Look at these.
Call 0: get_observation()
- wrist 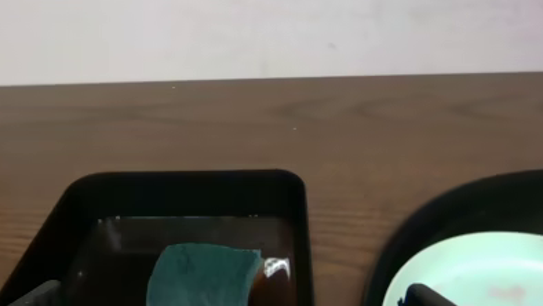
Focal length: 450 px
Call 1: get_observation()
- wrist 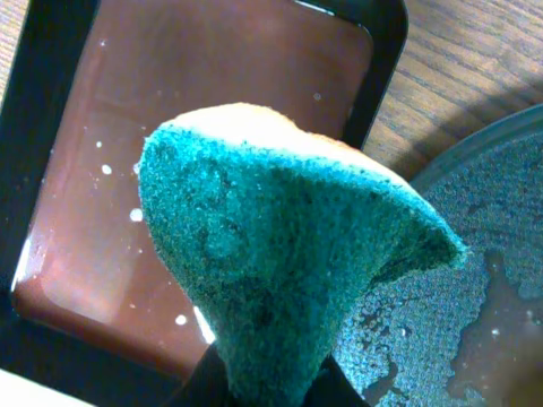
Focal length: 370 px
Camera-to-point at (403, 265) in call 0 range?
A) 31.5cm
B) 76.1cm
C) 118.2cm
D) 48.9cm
A)
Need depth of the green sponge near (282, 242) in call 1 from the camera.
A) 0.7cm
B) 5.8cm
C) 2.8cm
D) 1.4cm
B)
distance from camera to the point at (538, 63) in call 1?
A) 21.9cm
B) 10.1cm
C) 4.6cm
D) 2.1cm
A)
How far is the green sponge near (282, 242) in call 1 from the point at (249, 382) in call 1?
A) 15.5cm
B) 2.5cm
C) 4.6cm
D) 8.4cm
B)
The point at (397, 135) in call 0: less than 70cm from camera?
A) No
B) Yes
B)
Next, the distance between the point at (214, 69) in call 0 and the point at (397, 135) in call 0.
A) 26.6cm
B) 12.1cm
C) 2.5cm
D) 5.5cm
A)
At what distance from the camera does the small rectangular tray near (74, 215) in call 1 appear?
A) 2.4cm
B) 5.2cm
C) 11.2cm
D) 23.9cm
D)
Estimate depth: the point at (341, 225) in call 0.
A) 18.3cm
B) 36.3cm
B)
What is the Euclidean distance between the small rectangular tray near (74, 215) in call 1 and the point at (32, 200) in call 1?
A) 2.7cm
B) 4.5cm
A)
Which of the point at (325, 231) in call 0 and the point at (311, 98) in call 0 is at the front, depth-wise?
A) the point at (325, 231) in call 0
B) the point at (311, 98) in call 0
A)
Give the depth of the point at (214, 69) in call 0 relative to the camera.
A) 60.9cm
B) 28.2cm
A)
